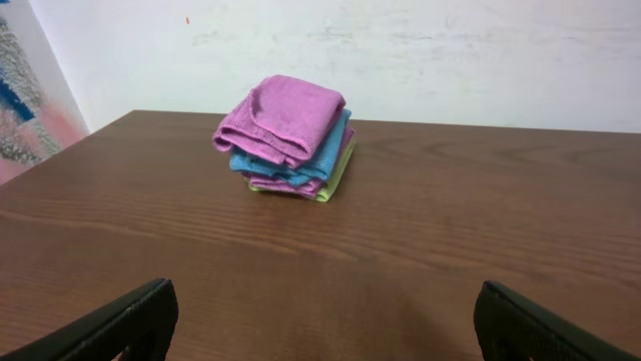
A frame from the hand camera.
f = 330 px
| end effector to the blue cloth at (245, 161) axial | 280 millimeters |
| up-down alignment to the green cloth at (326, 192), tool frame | 118 millimeters down |
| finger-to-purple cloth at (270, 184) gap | 314 millimeters |
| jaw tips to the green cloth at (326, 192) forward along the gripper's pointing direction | 286 millimeters |
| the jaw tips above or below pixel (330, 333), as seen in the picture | above |
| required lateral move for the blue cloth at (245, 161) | left |
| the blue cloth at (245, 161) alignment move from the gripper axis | 91 millimeters left, 75 millimeters down |
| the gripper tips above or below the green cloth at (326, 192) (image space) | below |
